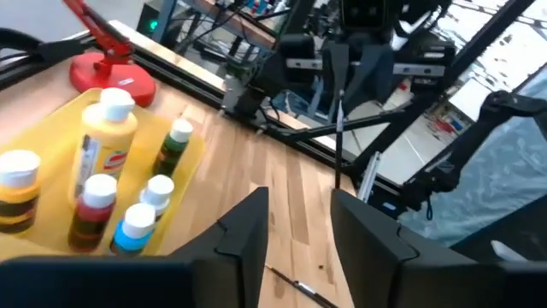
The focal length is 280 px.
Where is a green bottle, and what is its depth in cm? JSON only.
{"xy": [177, 138], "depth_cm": 40.0}
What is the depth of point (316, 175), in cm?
72.4
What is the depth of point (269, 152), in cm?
68.1
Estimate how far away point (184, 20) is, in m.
2.056
